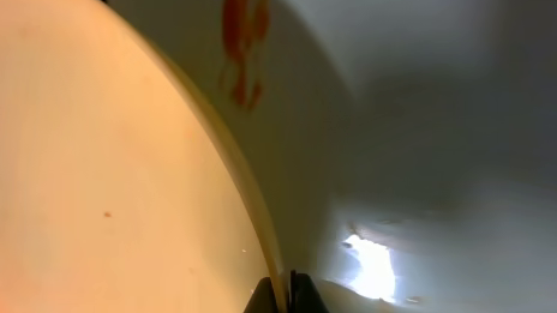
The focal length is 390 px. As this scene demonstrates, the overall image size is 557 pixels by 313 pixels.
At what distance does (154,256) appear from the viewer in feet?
0.428

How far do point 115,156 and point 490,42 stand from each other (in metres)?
0.120

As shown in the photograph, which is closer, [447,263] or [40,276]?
[447,263]

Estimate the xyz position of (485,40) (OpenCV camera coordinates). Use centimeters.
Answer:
(5.6, -3.1, 10.5)

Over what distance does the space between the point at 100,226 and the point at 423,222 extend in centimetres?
10.9

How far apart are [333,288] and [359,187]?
34 millimetres

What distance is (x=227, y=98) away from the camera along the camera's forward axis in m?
0.133

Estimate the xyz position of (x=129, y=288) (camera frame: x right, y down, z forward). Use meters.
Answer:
(-0.052, 0.046, 0.134)

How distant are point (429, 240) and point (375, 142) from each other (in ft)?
0.113

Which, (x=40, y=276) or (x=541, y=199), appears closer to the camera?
(x=541, y=199)

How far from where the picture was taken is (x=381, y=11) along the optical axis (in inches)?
4.32

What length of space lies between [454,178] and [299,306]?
0.066 metres

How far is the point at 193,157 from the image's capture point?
0.410ft

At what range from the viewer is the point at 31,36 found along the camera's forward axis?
5.31 inches

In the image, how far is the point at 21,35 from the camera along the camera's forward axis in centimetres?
13.6

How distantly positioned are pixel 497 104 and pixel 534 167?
20 millimetres

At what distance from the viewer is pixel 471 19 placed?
0.343 ft

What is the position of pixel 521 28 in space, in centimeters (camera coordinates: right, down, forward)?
(6.3, -3.3, 10.2)

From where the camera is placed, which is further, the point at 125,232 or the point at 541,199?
the point at 125,232

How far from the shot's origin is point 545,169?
0.105 meters

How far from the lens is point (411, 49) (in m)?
0.110
